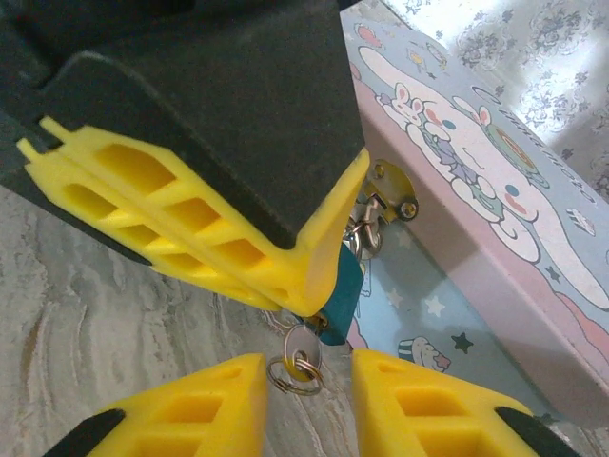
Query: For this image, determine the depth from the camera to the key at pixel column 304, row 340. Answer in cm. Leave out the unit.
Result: 10
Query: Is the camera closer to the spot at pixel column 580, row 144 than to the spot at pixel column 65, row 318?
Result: No.
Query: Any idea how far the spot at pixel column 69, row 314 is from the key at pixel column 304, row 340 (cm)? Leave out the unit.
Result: 7
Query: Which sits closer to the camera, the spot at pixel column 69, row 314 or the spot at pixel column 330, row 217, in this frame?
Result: spot at pixel column 330, row 217
